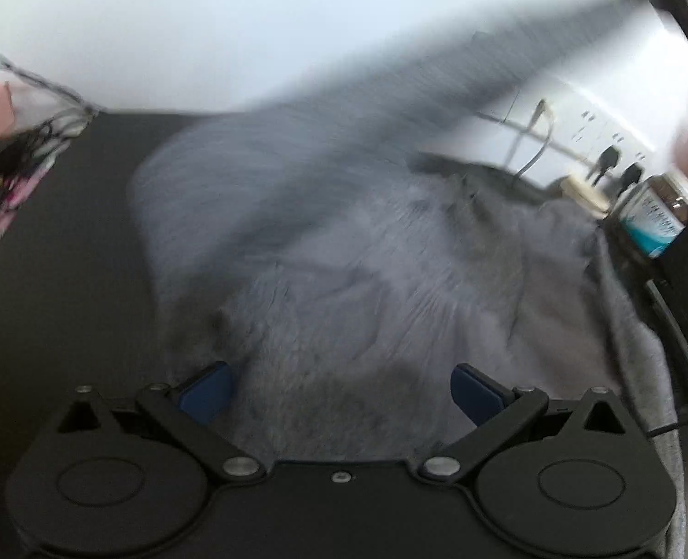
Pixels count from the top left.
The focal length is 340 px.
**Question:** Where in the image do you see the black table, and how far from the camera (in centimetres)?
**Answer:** (65, 261), 15.8 centimeters

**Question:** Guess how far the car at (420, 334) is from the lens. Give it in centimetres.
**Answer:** Not in frame.

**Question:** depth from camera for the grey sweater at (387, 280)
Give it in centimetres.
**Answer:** About 20.9 centimeters.

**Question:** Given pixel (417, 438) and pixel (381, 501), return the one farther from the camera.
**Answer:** Pixel (417, 438).

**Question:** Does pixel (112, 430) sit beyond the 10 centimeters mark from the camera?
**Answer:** No.

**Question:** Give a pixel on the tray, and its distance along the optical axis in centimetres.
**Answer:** Can't see any tray.

